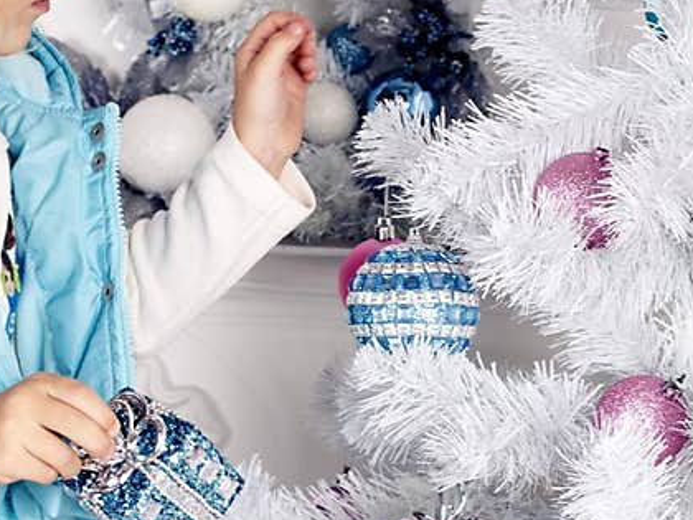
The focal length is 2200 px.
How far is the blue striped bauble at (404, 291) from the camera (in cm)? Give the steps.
Edges: (344, 299), (479, 300)
True size ≈ 8.8 cm
Size in pixels = √((479 - 344)² + (300 - 299)²) = 135 px
Depth = focal length · true size / size in pixels = 2200 · 8.8 / 135 = 143.4 cm
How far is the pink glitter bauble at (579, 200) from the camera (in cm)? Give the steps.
Edges: (592, 149), (592, 250)
True size ≈ 6.3 cm
Size in pixels = 250 - 149 = 101 px
Depth = focal length · true size / size in pixels = 2200 · 6.3 / 101 = 137.2 cm
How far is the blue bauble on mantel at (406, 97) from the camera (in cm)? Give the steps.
Edges: (364, 102), (440, 109)
True size ≈ 5.8 cm
Size in pixels = √((440 - 364)² + (109 - 102)²) = 76 px
Depth = focal length · true size / size in pixels = 2200 · 5.8 / 76 = 167.9 cm
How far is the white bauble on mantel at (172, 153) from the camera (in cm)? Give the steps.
Edges: (166, 93), (166, 199)
True size ≈ 8.1 cm
Size in pixels = 199 - 93 = 106 px
Depth = focal length · true size / size in pixels = 2200 · 8.1 / 106 = 168.1 cm
